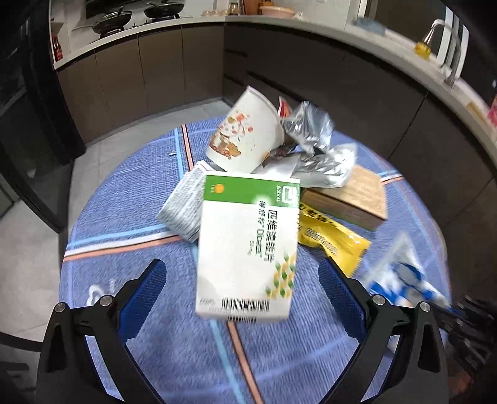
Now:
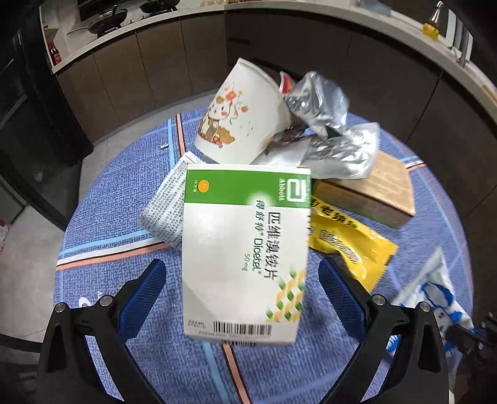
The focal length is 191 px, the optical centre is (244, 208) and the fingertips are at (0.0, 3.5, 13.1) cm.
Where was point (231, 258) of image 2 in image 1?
[238, 245]
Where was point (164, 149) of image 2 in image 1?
[173, 156]
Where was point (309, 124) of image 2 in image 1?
[300, 143]
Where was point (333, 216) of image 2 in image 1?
[317, 217]
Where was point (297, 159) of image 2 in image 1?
[289, 171]
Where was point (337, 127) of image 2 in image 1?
[322, 147]
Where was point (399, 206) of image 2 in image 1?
[372, 211]
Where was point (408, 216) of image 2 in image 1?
[380, 220]
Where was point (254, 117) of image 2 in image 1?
[257, 136]
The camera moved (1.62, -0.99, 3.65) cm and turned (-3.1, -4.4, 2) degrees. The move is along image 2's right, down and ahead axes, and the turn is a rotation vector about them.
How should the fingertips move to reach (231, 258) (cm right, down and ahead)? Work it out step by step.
Match in image 1: (238, 245)
Lens distortion: small
Without the rotation = (238, 245) rotated by (3.1, 4.4, -2) degrees = (254, 234)
Disparity in y = 234 - 258 = -24 px
Pixels from centre = 234 - 208 = 26 px
Depth = (focal length · move down - pixels from centre · move ahead) / disparity = (191 · (-0.99) - 26 · 3.65) / (-24) = (-189.09 - 94.9) / (-24) = -283.99 / (-24) = 11.8 cm
Right of the camera = (x - centre x) · depth / focal length = (231 - 244) · 11.8 / 191 = -0.8 cm
Down from the camera = (y - centre y) · depth / focal length = (258 - 208) · 11.8 / 191 = 3.1 cm
From the fingertips = (right, down, depth) - fingertips = (-0.8, 3.1, 11.8) - (0.0, 3.5, 13.1) = (-0.8, -0.4, -1.3) cm
If I closed now, would that point be between the fingertips? yes
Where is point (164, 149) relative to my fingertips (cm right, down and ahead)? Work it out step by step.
Match in image 1: (173, 156)
Lens distortion: too large to triangulate
Estimated depth ≈ 22.3 cm
Right of the camera ≈ -10.3 cm
Down from the camera ≈ -7.6 cm
From the fingertips = (right, down, depth) - fingertips = (-10.3, -7.6, 22.3) - (0.0, 3.5, 13.1) = (-10.3, -11.1, 9.2) cm
If I closed now, would that point be between the fingertips? no
